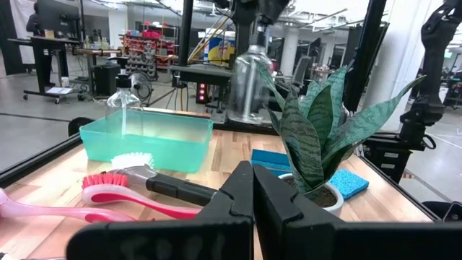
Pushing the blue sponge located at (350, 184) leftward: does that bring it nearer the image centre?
yes
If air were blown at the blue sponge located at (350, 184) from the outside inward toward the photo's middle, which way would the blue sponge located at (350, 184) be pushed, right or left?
left
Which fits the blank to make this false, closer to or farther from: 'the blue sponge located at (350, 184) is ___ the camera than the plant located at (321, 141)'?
closer to
